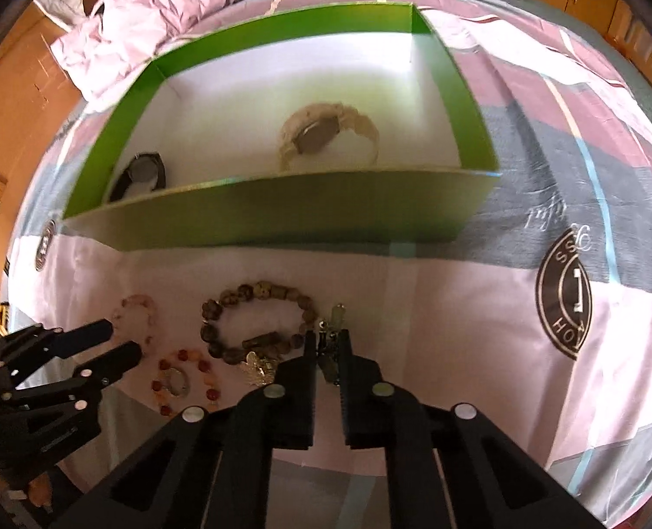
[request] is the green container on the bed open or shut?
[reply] It's open, with no lid on it.
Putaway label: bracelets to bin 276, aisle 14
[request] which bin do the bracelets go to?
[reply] Bin 276
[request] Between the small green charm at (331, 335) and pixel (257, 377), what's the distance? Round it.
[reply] From the small green charm at (331, 335) to pixel (257, 377) it is 2 in.
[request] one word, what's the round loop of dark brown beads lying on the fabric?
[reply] Bracelet
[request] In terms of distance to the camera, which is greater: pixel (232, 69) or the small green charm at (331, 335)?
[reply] Comparing the small green charm at (331, 335) and pixel (232, 69), the more distant object is pixel (232, 69).
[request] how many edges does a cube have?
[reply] 12 edges
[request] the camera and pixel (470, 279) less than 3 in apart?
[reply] no
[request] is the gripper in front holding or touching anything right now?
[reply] Its tips are at a small greenish dangling piece, but I can't tell if they're actually gripping it.
